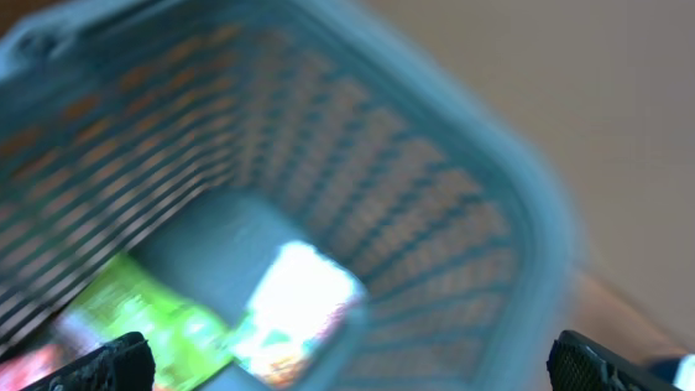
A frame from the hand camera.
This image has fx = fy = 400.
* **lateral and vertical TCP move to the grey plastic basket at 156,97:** left 0.132 m and up 0.023 m
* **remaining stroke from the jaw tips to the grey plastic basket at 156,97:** 0.204 m
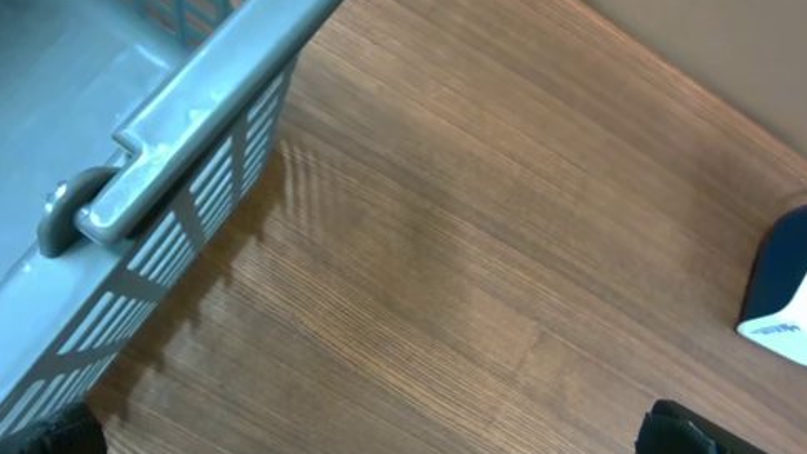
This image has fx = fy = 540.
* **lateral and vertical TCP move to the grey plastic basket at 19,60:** left 0.238 m and up 0.022 m
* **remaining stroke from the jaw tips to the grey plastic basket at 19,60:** 0.304 m
